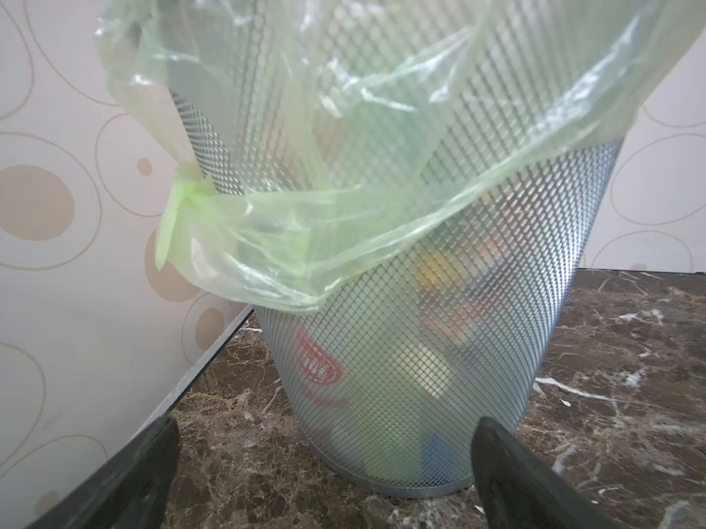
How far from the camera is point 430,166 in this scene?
0.084 meters

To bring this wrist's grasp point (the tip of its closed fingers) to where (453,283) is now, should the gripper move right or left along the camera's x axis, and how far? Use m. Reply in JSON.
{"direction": "right", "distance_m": 0.050}

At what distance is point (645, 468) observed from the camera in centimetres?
22.5

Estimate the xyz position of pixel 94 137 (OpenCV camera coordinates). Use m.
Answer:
(-0.255, -0.117, 0.268)

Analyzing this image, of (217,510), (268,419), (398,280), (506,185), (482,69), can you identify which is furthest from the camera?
(268,419)

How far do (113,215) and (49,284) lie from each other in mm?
84

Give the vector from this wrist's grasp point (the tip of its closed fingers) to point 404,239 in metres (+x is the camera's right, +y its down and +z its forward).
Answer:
(0.025, -0.058, 0.001)

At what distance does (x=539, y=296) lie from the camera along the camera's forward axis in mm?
144

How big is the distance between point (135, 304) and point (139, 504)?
0.306m

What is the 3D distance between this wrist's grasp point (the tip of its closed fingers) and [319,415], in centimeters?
10.4

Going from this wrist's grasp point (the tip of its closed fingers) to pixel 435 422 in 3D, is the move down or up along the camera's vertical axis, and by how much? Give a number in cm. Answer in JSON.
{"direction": "down", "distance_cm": 3.6}

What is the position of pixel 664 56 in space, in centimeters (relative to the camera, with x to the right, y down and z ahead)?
(8.9, -5.6, 9.4)

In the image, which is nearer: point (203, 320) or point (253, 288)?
point (253, 288)

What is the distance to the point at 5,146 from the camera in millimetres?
207

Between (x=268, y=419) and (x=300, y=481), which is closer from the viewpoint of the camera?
(x=300, y=481)

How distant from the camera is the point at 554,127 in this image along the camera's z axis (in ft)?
0.290

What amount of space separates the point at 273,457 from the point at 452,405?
6.47 inches

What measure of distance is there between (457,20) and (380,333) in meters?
0.106

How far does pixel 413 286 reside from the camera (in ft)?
0.401

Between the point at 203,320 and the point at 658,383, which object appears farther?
the point at 203,320

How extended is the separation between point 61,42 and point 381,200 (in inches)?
13.86

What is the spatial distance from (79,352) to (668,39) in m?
0.412

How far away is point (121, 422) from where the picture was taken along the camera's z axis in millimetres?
300

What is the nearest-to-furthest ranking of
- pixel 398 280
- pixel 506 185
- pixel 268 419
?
pixel 506 185 < pixel 398 280 < pixel 268 419

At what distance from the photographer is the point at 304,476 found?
0.233m

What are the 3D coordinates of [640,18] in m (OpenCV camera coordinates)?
(0.071, -0.057, 0.081)

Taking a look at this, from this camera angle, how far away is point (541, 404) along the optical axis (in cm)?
27.2
